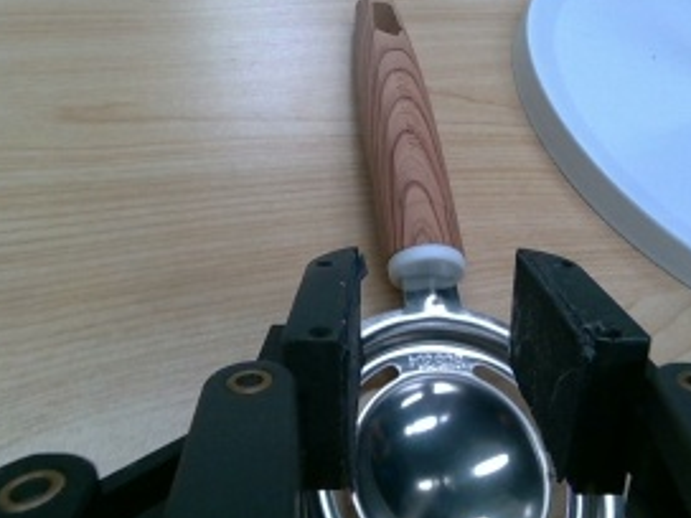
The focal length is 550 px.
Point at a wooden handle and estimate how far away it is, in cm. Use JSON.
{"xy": [407, 171], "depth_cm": 14.7}
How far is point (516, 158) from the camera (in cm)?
18.9
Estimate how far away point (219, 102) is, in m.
0.172
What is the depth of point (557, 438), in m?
0.083
